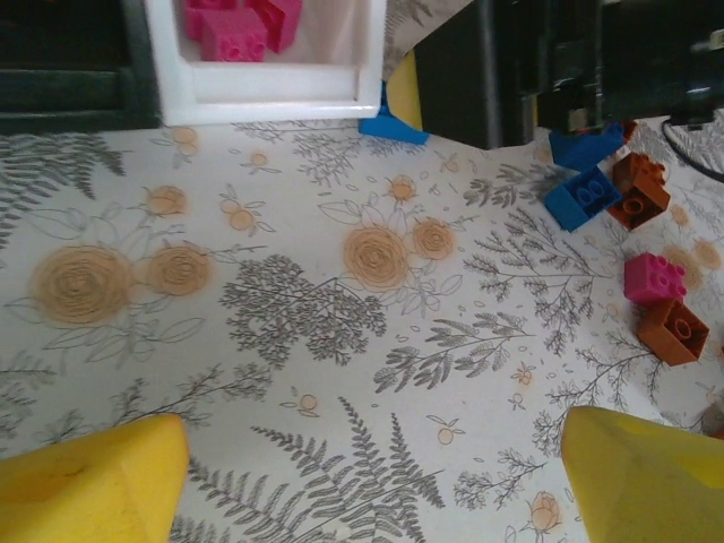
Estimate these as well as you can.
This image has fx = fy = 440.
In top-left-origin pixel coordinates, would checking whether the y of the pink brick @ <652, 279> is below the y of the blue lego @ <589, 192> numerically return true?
No.
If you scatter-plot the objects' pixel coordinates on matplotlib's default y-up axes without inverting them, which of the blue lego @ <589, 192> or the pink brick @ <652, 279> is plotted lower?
The blue lego.
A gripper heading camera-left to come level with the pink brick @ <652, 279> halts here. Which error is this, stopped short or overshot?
Overshot.
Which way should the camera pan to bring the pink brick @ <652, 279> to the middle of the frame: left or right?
Right.
